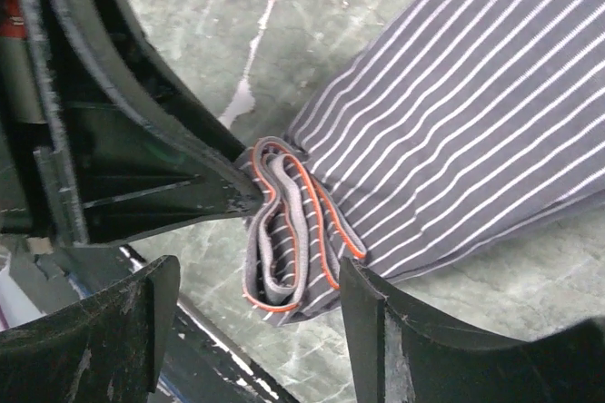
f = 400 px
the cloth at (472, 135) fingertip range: 9.3 cm.
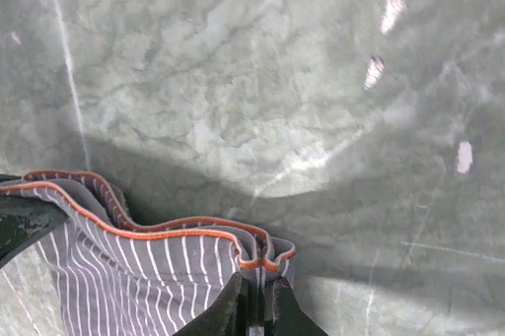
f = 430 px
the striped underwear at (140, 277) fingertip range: 7.0 cm.
